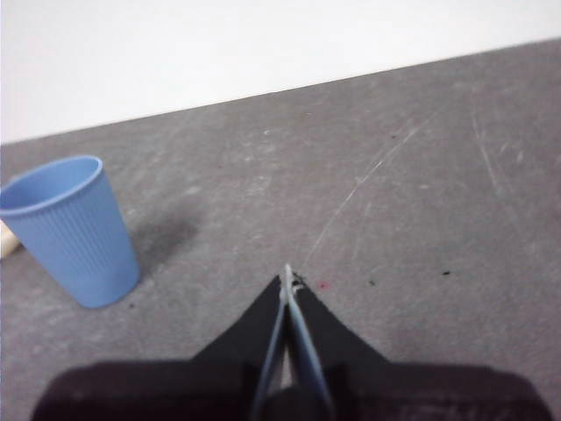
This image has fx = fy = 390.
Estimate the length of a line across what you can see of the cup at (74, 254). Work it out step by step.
Physical span ~ 12.2 cm
Edge pixels: (42, 166), (94, 307)
Apparent span = sqrt((94 - 42)**2 + (307 - 166)**2) = 150 px
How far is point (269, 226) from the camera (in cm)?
37.6
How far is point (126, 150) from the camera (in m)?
0.63
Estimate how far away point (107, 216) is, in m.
0.30
